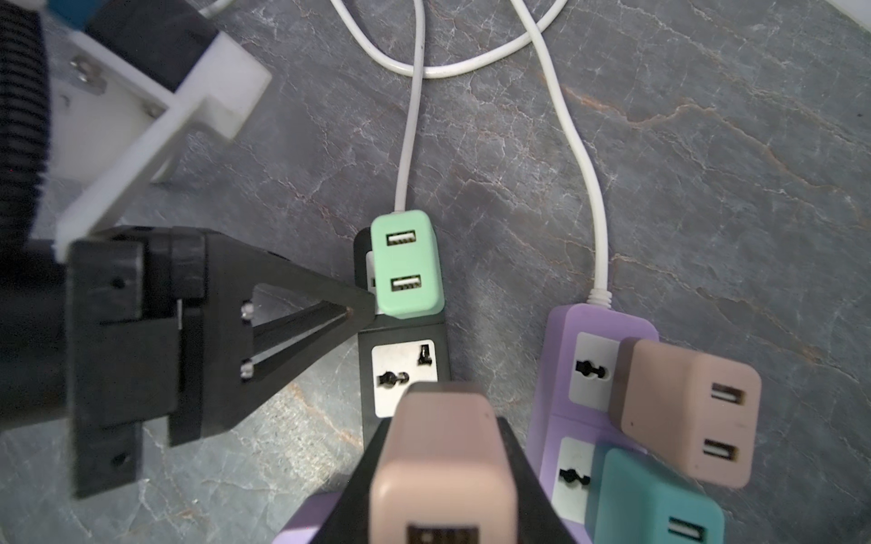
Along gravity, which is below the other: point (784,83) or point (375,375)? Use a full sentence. Of point (784,83) and point (375,375), point (784,83) is lower.
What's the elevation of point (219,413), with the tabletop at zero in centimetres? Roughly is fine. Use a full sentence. Measured up from the tabletop, point (219,413) is at 9 centimetres.
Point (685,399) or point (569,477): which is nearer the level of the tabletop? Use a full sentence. The one that's lower is point (569,477).
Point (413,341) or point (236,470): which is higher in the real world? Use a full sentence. The one that's higher is point (413,341).
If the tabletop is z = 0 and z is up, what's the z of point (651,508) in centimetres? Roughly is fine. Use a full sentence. Point (651,508) is 8 centimetres above the tabletop.
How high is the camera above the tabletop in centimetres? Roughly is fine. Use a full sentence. The lens's height over the tabletop is 20 centimetres.
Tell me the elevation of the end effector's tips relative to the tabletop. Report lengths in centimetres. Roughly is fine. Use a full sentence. To bring its tips level with the tabletop, the hand must descend 10 centimetres.
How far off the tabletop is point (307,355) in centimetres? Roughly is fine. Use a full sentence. Relative to the tabletop, the height of point (307,355) is 6 centimetres.
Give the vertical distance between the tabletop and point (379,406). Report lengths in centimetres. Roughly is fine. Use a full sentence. Measured up from the tabletop, point (379,406) is at 3 centimetres.
